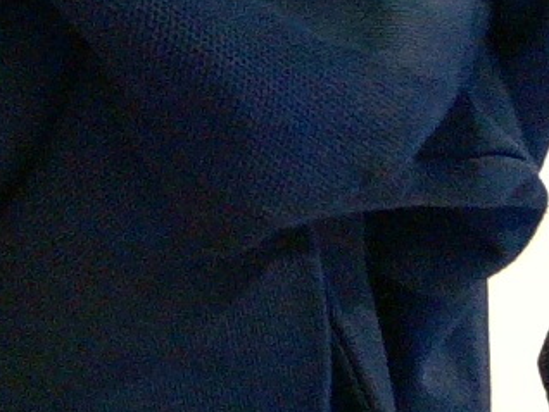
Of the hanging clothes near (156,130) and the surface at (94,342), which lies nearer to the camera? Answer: hanging clothes near (156,130)
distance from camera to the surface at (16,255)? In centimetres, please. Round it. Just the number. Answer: 10
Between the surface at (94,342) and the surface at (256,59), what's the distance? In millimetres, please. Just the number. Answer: 53
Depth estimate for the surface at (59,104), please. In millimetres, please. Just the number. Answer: 92
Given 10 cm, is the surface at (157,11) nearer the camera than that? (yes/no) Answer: yes
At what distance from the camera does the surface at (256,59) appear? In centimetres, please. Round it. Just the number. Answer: 8
